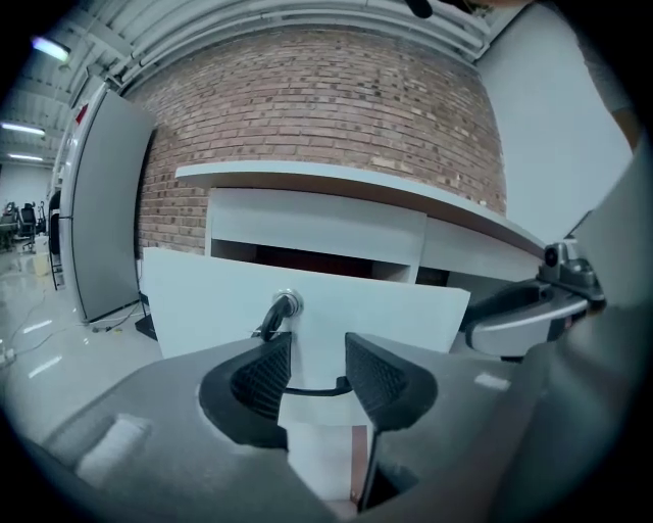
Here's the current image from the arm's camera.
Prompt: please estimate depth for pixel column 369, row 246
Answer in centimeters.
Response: 20 cm.

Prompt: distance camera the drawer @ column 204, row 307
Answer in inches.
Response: 5 in.

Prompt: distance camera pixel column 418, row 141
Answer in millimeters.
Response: 648 mm.

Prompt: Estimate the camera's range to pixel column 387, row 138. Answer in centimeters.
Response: 66 cm.

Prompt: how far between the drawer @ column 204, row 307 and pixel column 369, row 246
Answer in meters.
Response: 0.21 m.

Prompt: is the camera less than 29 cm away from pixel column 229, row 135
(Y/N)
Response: N.

